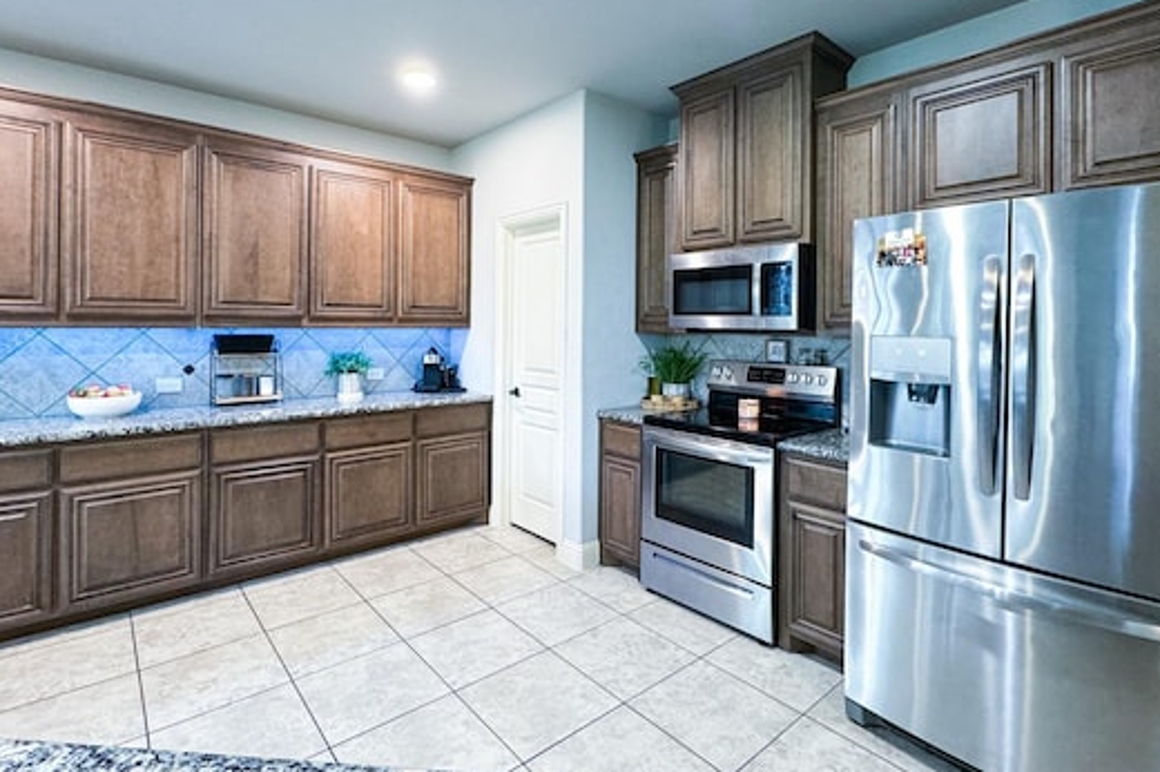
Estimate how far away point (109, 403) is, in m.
3.17
